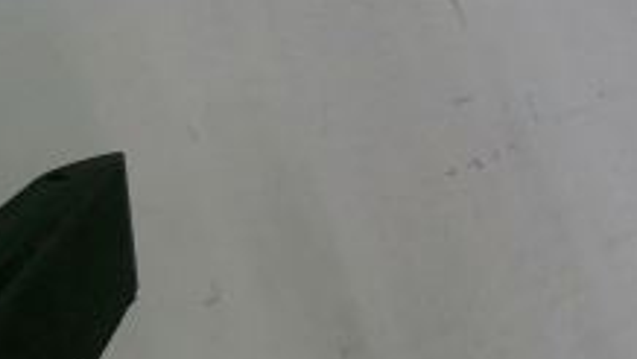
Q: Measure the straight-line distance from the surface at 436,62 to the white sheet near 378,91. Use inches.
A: 1.1
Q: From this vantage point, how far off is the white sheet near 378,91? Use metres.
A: 0.262
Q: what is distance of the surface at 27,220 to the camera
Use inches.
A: 3.0
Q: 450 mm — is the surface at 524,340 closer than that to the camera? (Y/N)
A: Y.
